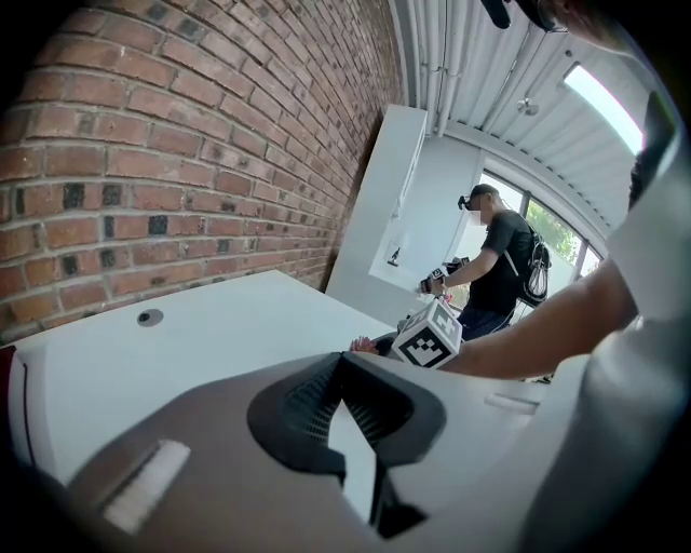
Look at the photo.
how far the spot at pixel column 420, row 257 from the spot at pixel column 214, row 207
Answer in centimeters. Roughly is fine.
Somewhere around 218 centimeters.
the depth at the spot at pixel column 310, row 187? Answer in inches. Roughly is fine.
That's 25 inches.
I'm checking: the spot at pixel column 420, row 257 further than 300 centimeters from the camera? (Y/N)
N
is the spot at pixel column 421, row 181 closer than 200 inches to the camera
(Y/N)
Y
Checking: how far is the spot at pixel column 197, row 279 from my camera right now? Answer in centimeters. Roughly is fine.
It's 35 centimeters away.
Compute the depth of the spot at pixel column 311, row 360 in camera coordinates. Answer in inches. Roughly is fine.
Roughly 4 inches.
